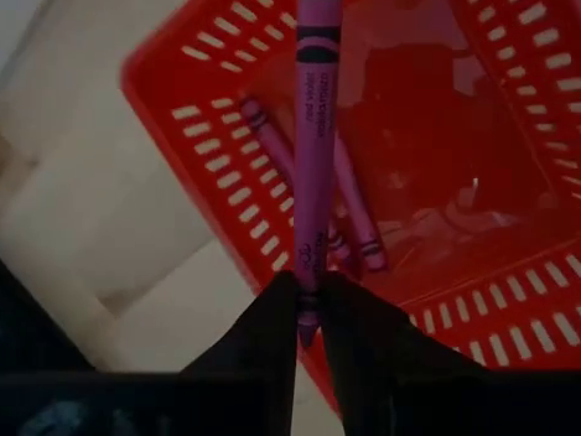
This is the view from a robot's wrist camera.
Towing the purple crayon at (318,13) and the magenta crayon at (368,238) away from the lens together, is the purple crayon at (318,13) the trailing one?
Yes
Suppose the magenta crayon at (368,238) and the purple crayon at (318,13) were aligned directly in front of the lens, one behind the other. Which would be hidden, the magenta crayon at (368,238) or the purple crayon at (318,13)?
The magenta crayon
